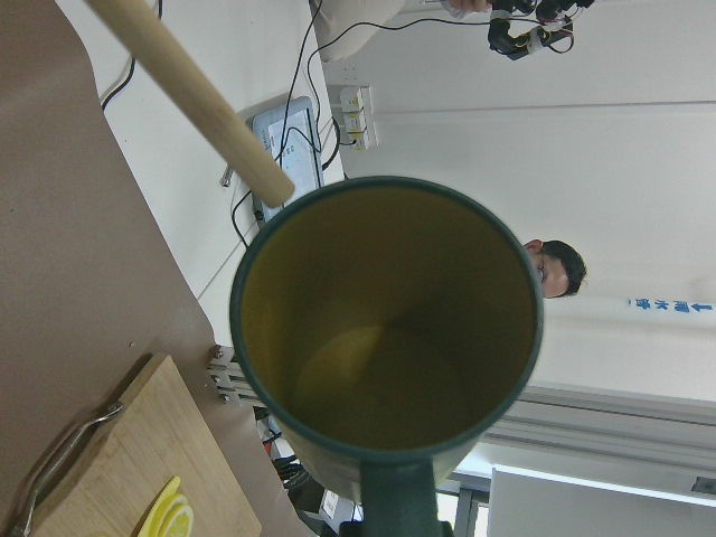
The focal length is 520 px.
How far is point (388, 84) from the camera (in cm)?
238.2
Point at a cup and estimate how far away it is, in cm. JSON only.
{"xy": [386, 308], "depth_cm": 17.5}
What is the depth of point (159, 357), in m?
0.473
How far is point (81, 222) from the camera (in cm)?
39.4
